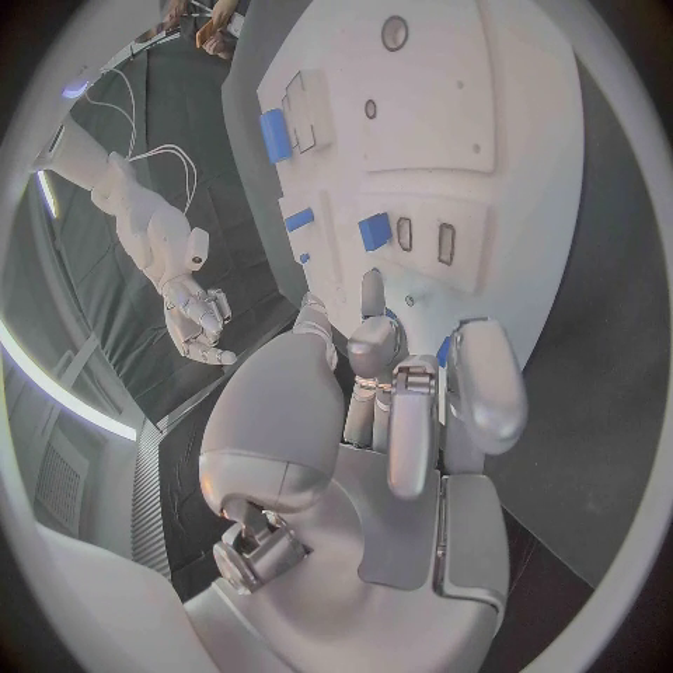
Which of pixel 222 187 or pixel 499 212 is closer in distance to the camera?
pixel 499 212

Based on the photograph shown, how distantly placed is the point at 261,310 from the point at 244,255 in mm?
356

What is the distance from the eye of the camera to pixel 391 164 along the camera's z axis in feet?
0.385

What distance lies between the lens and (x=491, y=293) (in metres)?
0.106

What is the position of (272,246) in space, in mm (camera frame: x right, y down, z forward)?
(-208, -230, 550)

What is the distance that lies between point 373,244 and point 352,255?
0.285ft

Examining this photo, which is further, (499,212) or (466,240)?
(466,240)

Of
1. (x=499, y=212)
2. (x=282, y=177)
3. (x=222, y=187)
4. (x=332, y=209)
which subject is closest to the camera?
(x=499, y=212)

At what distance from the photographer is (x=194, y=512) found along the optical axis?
2.183 ft

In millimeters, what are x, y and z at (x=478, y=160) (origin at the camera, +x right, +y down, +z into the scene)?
(75, -77, 70)

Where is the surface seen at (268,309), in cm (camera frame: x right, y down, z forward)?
(-52.6, -17.3, 135.6)

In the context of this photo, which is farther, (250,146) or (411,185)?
(250,146)

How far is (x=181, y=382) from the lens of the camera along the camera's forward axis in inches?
40.52

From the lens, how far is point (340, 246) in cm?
24.3

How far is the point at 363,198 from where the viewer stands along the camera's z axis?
16.2cm

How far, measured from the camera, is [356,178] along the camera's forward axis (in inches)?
6.25

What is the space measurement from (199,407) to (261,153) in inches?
51.77

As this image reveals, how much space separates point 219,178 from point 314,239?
934 millimetres

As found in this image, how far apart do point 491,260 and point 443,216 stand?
0.039 meters

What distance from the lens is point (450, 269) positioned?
121mm

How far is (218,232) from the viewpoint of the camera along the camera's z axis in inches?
34.59

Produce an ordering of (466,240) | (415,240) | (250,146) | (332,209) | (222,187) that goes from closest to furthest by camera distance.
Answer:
(466,240), (415,240), (332,209), (250,146), (222,187)

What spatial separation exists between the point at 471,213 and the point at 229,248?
1.200 meters
